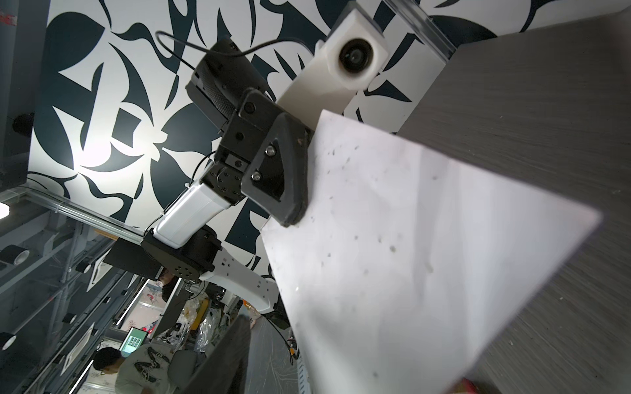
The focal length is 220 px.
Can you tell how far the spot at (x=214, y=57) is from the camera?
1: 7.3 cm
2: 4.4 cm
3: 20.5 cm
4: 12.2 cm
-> 3
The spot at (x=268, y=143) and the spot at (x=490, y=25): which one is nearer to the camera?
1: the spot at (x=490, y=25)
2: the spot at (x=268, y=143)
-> 2
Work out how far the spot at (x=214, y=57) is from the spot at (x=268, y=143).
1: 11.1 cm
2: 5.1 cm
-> 1
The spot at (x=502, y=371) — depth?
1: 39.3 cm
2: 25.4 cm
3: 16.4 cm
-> 2
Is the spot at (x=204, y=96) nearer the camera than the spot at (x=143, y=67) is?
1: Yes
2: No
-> 1
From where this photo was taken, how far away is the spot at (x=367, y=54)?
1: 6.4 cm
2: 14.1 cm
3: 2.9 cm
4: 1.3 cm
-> 2
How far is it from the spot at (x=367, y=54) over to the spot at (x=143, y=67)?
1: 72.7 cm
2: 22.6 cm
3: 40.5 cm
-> 1
